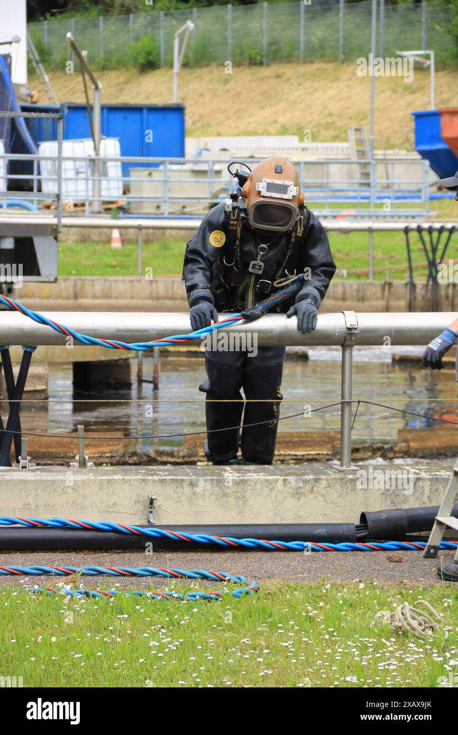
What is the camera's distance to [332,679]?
326cm

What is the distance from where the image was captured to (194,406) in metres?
13.9

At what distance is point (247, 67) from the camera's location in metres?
58.1

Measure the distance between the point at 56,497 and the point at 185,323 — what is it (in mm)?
1099

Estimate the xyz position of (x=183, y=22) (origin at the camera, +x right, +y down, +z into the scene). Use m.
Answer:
(-2.67, -20.38, 59.81)

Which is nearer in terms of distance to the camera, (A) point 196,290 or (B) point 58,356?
(A) point 196,290

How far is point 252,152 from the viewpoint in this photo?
39.4 meters

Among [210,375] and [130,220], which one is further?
[130,220]

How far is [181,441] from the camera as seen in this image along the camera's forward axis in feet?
37.3

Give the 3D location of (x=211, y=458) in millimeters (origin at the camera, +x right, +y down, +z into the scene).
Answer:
(-108, 573, 6395)

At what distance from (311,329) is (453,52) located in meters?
49.9

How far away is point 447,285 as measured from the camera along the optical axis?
20.0 meters

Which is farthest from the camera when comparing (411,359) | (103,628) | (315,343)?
(411,359)

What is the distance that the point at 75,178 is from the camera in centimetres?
1975

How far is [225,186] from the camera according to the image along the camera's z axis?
26672 millimetres

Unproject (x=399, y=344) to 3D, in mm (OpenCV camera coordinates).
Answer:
(907, -123, 5406)

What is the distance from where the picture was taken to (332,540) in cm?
497

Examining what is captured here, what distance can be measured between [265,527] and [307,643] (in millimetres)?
1422

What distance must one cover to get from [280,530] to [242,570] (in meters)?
0.42

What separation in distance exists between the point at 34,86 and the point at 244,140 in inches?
773

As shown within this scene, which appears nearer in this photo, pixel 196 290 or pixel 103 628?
pixel 103 628

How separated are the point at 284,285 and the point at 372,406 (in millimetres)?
8104

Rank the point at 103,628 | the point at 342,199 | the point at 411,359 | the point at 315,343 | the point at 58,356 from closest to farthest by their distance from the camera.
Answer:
the point at 103,628 < the point at 315,343 < the point at 58,356 < the point at 411,359 < the point at 342,199
